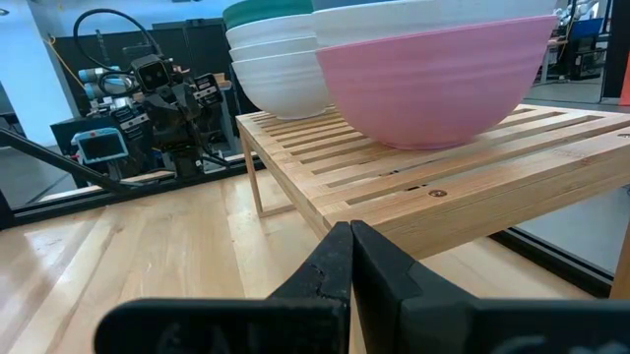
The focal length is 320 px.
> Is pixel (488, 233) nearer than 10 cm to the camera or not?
no
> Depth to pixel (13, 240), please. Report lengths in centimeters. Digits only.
57.1
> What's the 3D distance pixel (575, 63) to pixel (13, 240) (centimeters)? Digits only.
708.2
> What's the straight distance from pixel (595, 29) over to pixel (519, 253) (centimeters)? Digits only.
665.9
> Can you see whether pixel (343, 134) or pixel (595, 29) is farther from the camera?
pixel (595, 29)
